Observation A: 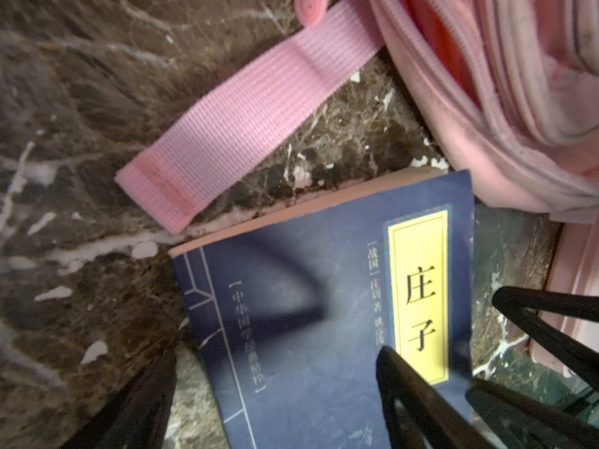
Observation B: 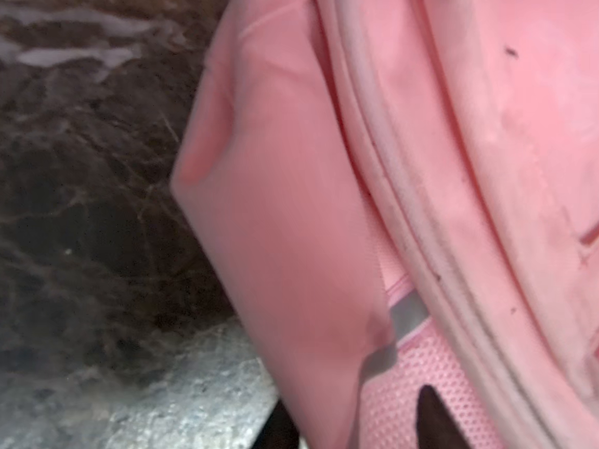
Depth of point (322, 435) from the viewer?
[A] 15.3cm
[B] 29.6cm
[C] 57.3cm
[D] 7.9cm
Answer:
D
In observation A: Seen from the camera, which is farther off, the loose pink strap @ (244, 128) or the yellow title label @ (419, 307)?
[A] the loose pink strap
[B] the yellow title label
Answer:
B
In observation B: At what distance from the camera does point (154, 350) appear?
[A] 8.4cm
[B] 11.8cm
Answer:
B
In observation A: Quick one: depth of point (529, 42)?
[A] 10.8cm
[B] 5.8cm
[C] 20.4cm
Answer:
A
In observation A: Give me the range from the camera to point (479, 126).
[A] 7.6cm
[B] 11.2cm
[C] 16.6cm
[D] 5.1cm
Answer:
B
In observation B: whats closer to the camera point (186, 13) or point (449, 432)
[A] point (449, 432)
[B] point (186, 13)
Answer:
A
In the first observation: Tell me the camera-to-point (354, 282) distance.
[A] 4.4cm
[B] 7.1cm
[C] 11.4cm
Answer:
C
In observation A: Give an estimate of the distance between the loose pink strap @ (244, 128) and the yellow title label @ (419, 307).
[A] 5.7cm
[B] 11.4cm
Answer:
B
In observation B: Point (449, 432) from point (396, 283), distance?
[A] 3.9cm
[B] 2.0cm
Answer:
A
